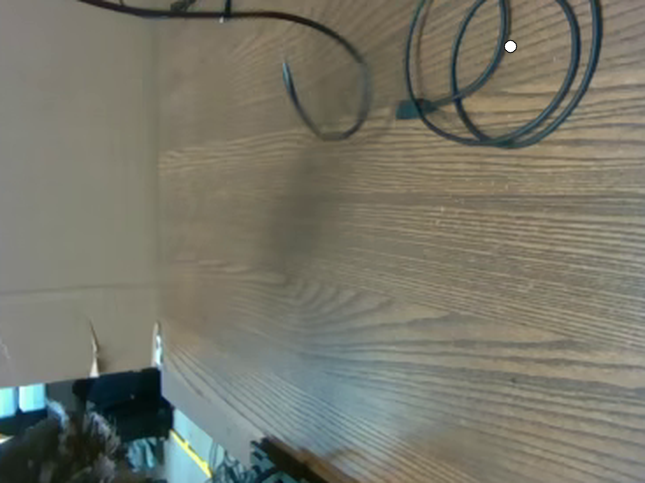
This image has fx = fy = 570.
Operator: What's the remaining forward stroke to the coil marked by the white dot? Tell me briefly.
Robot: Still 33.6 centimetres.
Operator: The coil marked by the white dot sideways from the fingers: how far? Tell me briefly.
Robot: Best guess: 7.9 centimetres right.
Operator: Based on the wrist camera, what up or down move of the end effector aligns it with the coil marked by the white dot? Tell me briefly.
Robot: Looks like 2.8 centimetres up.
